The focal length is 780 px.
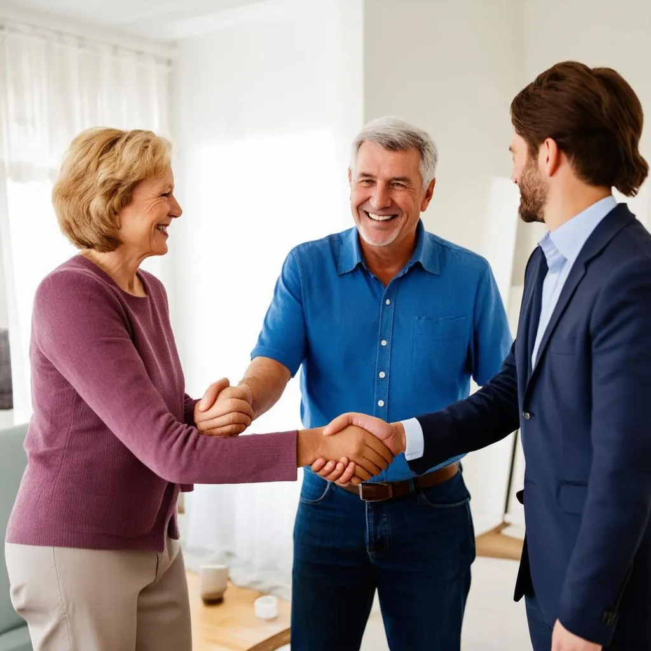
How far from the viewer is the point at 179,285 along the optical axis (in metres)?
4.35

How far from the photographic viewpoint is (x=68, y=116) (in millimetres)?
3719

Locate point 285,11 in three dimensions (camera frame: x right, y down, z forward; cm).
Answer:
(-19, -148, 367)

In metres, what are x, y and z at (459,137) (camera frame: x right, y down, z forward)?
(0.66, -0.93, 3.86)

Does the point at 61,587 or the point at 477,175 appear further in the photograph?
the point at 477,175

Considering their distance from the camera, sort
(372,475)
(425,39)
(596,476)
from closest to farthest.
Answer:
(596,476) → (372,475) → (425,39)

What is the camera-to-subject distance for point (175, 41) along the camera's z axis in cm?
420

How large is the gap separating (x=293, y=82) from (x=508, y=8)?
1352mm

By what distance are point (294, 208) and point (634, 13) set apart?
6.39 ft

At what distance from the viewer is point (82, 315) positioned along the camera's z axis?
154 centimetres

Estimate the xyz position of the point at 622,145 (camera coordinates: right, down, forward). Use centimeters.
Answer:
(52, -32, 137)

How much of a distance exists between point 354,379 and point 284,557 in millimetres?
2119

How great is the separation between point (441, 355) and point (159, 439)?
776 mm

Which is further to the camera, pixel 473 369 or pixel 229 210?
pixel 229 210

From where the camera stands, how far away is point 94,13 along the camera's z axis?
364 centimetres

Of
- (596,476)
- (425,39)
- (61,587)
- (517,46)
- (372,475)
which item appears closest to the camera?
(596,476)

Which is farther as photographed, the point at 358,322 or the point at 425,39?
the point at 425,39

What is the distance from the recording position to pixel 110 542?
63.1 inches

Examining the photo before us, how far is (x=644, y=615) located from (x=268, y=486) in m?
2.65

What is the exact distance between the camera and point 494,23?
4.10 metres

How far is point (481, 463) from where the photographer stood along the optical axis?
4.15 m

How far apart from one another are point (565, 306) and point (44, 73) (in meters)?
3.02

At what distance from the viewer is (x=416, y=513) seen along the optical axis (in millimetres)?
1931
